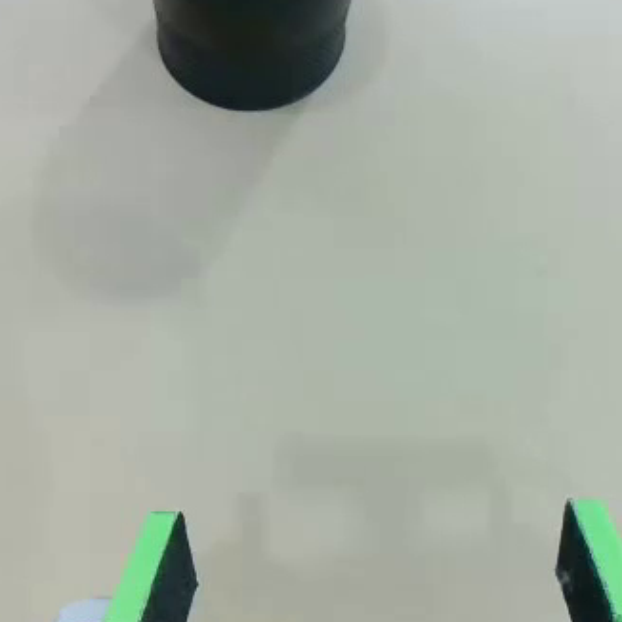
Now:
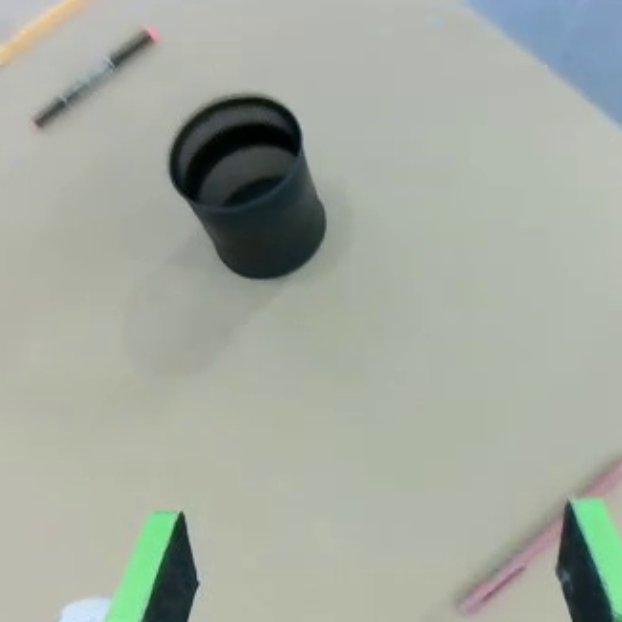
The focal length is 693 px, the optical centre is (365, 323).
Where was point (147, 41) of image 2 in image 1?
out of view
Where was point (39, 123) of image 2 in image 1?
out of view
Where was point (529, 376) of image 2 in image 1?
out of view
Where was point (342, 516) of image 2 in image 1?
[485, 459]
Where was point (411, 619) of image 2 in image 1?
hidden
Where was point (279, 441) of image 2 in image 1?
[361, 366]
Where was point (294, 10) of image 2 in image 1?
out of view
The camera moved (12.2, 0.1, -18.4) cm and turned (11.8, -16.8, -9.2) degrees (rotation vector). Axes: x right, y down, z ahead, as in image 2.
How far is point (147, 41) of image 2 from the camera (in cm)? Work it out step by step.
Same point in image 1: out of view, so can't triangulate
Depth by eye ~ 55.4 cm
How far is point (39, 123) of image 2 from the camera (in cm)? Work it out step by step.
Same point in image 1: out of view, so can't triangulate
Depth by eye ~ 53.6 cm
